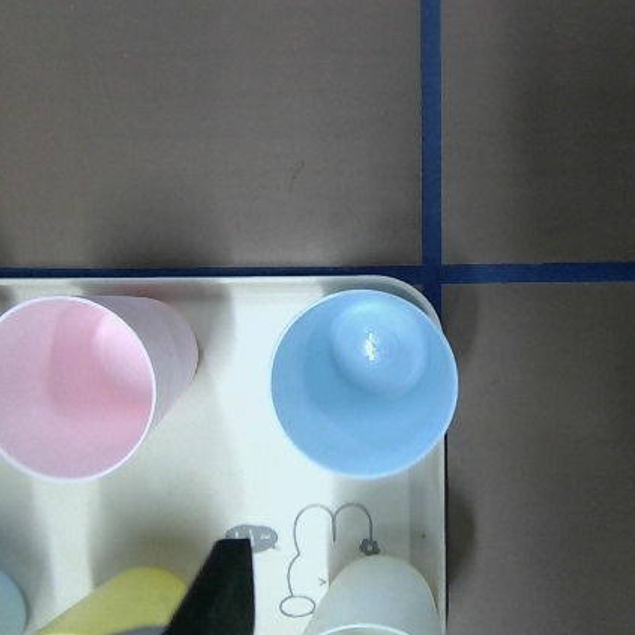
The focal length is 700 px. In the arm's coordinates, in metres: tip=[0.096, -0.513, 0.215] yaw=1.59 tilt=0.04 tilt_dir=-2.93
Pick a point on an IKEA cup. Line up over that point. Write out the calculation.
IKEA cup: pixel (75, 374)
Where the gripper would land: (453, 418)
Offset right in the picture ≈ -0.178 m
Offset up in the picture ≈ 0.014 m
Picture right, in the arm's axes = (cos(yaw), sin(yaw)) = (cos(1.59), sin(1.59)) = (-0.019, 1.000)
Picture up, in the arm's axes = (-sin(yaw), cos(yaw)) = (-1.000, -0.019)
Move = offset right * picture right + offset up * picture up = -0.178 * (-0.019, 1.000) + 0.014 * (-1.000, -0.019) = (-0.011, -0.178) m
Target = tip + move = (0.096, -0.513) + (-0.011, -0.178) = (0.085, -0.691) m
Distance to move = sqrt((-0.011)^2 + (-0.178)^2) = 0.178 m
Lined up before the move (within 0.02 m)? 0.178 >= 0.02, so no
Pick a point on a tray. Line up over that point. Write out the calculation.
Tray: pixel (219, 470)
Where the gripper would land: (453, 418)
Offset right in the picture ≈ -0.123 m
Offset up in the picture ≈ -0.046 m
Picture right, in the arm's axes = (cos(yaw), sin(yaw)) = (cos(1.59), sin(1.59)) = (-0.019, 1.000)
Picture up, in the arm's axes = (-sin(yaw), cos(yaw)) = (-1.000, -0.019)
Move = offset right * picture right + offset up * picture up = -0.123 * (-0.019, 1.000) + (-0.046) * (-1.000, -0.019) = (0.048, -0.122) m
Target = tip + move = (0.096, -0.513) + (0.048, -0.122) = (0.144, -0.635) m
Distance to move = sqrt(0.048^2 + (-0.122)^2) = 0.131 m
Lined up before the move (within 0.02 m)? 0.131 >= 0.02, so no
